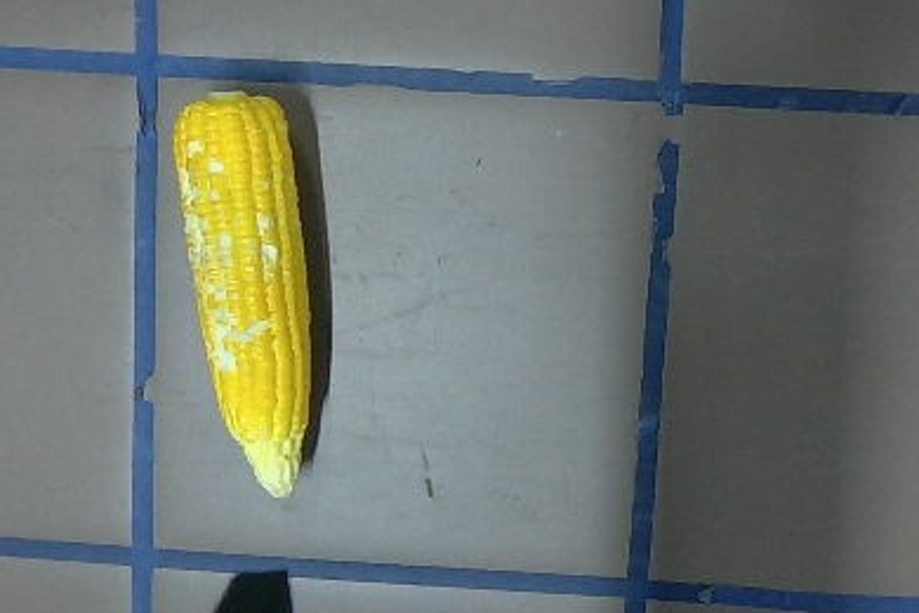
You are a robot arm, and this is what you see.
### Can you estimate how long the corn is, in meters? A rough figure will do. Leave out the unit.
0.18

### check: width of the corn < 0.086 m?
Yes

### Depth estimate for the corn, please. (Unit: meters) A rough figure will do. Leave out the unit.
0.46

